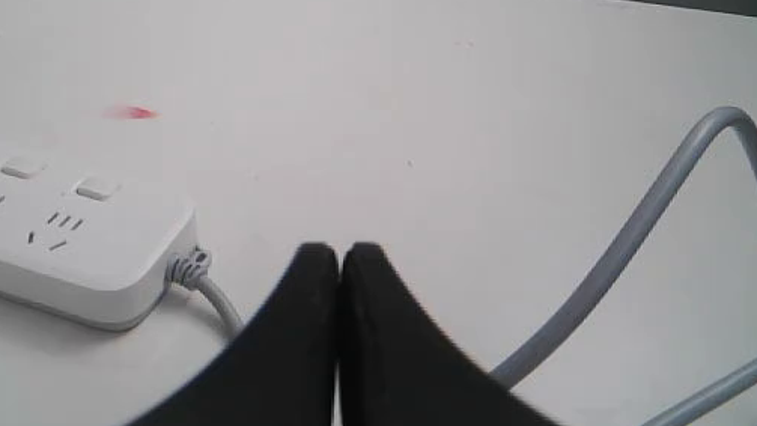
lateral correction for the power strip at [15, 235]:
left
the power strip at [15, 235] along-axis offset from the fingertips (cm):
19
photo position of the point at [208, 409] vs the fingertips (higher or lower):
lower
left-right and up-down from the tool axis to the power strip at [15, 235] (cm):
left: 14 and down: 9
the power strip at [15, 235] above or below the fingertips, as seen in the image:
above
